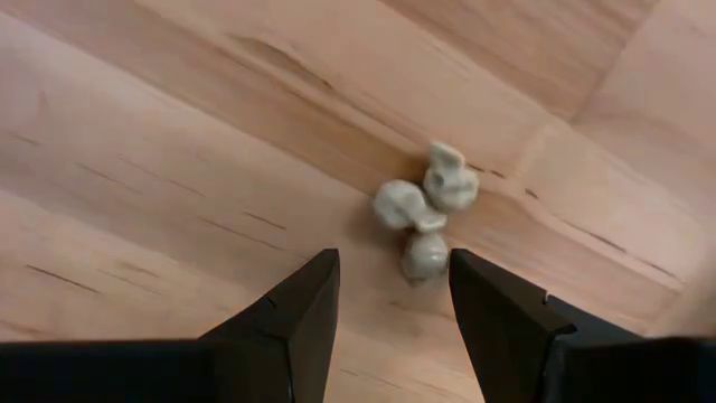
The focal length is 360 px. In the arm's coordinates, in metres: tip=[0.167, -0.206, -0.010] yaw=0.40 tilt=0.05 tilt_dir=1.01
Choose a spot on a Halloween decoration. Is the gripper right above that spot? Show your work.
Halloween decoration: at (421, 213)
Where the gripper would land: (400, 262)
Gap right in the image: about 0.004 m
Gap up in the image: about 0.018 m
Image right, in the arm's axes = (cos(yaw), sin(yaw)) = (cos(0.40), sin(0.40)) = (0.921, 0.389)
Image up, in the arm's axes = (-sin(yaw), cos(yaw)) = (-0.389, 0.921)
Move = gap right * image right + gap up * image up = 0.004 * (0.921, 0.389) + 0.018 * (-0.389, 0.921) = (-0.003, 0.018) m
New position = tip + move = (0.167, -0.206) + (-0.003, 0.018) = (0.164, -0.188) m
Length of the move = sqrt((-0.003)^2 + 0.018^2) = 0.018 m
Lined up (within 0.02 m)? 0.018 < 0.02, so yes
